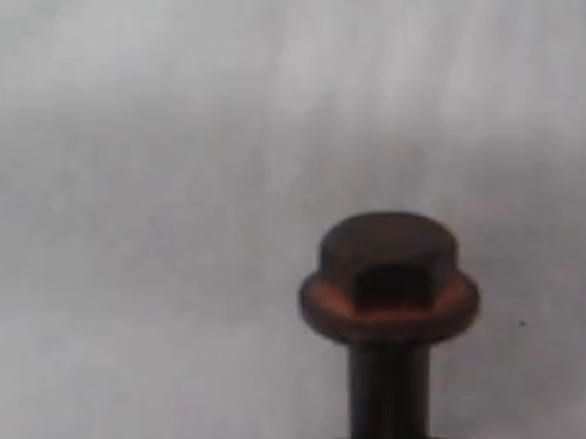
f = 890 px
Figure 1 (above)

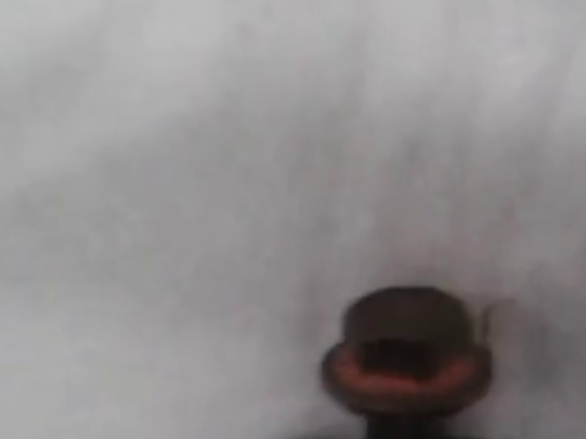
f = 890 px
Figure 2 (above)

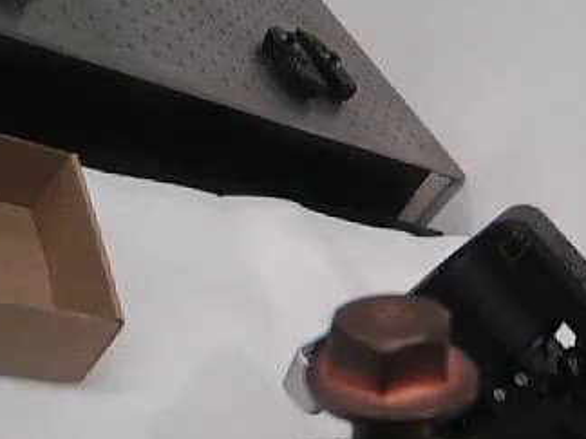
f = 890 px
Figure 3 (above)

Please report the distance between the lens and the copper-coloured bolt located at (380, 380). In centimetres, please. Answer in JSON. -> {"estimate_cm": 9.7}
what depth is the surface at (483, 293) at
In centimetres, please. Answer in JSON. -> {"estimate_cm": 32.8}
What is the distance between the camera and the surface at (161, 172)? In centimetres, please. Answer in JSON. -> {"estimate_cm": 77.0}
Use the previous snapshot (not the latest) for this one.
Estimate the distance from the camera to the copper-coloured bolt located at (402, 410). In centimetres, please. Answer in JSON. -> {"estimate_cm": 10.4}
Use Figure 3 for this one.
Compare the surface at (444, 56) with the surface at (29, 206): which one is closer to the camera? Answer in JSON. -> {"estimate": "surface at (29, 206)"}
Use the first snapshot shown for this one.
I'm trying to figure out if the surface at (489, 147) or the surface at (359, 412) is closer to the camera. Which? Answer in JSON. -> {"estimate": "surface at (359, 412)"}
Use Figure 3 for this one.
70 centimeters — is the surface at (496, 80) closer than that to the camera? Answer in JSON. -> {"estimate": false}
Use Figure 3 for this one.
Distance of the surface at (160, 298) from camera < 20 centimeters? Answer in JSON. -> {"estimate": false}
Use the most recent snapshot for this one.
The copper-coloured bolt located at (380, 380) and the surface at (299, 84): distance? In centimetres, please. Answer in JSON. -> {"estimate_cm": 78.9}
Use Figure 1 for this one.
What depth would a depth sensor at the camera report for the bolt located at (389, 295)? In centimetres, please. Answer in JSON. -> {"estimate_cm": 9.4}
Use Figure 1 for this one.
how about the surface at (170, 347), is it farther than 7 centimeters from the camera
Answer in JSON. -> {"estimate": true}
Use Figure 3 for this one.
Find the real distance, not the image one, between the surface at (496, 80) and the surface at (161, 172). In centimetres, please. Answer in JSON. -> {"estimate_cm": 43.5}
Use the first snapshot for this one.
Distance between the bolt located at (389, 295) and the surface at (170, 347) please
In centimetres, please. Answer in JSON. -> {"estimate_cm": 5.1}
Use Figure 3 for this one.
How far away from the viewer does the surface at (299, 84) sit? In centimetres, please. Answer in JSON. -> {"estimate_cm": 87.2}
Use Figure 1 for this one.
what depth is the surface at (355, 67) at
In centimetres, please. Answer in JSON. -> {"estimate_cm": 12.8}
